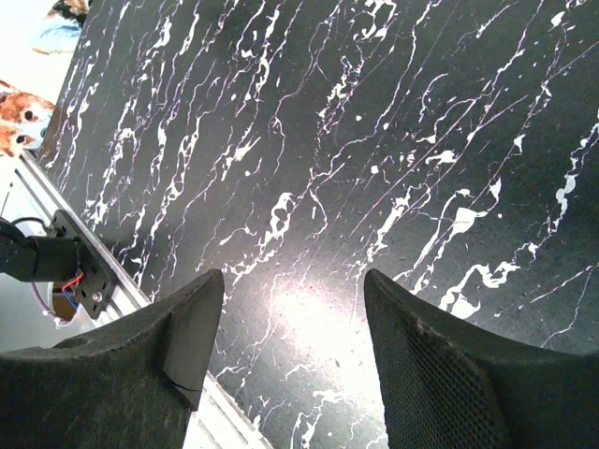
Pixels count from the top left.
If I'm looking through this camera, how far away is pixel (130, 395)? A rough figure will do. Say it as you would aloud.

Seven centimetres

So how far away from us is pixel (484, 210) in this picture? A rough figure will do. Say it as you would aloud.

Twenty-five centimetres

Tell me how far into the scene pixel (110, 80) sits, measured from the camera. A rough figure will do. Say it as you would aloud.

Fifty-four centimetres

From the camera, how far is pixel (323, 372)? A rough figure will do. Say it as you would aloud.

Thirty-one centimetres

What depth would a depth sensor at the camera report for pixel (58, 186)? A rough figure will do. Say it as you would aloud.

Sixty centimetres

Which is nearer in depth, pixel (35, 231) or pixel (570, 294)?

Pixel (570, 294)

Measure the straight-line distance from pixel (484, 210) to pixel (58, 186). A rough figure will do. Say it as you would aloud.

Sixty-three centimetres

